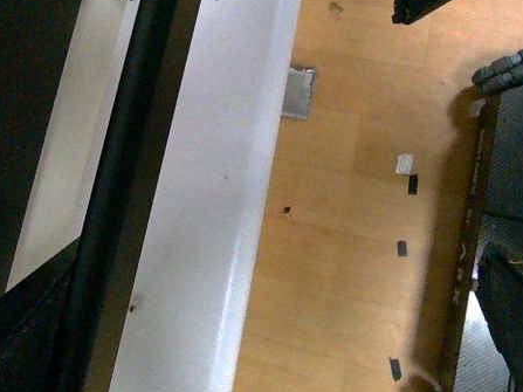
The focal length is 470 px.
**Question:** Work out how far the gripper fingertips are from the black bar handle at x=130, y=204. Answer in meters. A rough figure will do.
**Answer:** I estimate 0.04 m.

